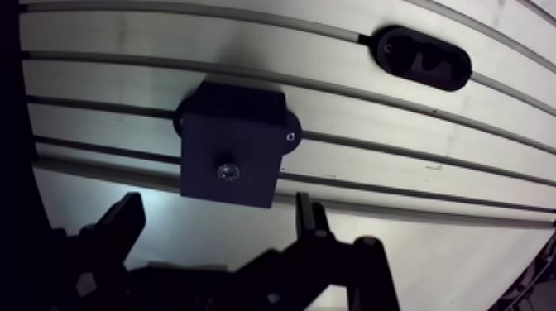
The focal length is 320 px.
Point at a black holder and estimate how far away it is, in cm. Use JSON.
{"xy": [236, 126], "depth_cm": 21.6}
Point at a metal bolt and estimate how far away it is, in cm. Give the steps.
Position in the image: (228, 169)
Opposite edges: (217, 172), (239, 172)
Span in pixels = 239 − 217 = 22 px
Actual span ≈ 1.6 cm
Depth = focal length × actual span ÷ span in pixels = 320 × 1.6 ÷ 22 = 23.3 cm
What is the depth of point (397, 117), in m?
0.290
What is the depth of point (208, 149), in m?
0.225
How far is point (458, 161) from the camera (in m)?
0.326
